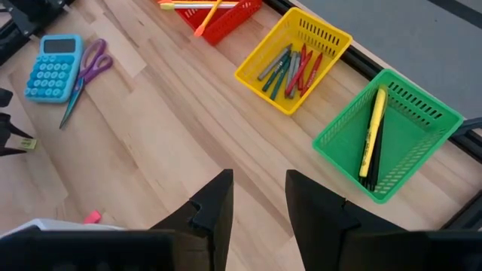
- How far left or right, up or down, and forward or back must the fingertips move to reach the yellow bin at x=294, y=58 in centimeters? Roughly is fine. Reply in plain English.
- Travel 9 centimeters right, 3 centimeters up and 34 centimeters forward.
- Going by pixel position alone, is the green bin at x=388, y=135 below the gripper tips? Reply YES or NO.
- NO.
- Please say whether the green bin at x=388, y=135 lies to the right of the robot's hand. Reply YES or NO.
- YES
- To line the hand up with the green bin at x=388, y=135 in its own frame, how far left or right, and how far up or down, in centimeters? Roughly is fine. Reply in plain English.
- The in-plane displacement from the gripper axis to the green bin at x=388, y=135 amounts to 21 centimeters right and 7 centimeters down.
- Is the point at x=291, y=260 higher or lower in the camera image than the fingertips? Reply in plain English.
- The point at x=291, y=260 is lower in the camera image.
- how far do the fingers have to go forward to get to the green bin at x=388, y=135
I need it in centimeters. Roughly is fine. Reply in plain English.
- Something like 24 centimeters.
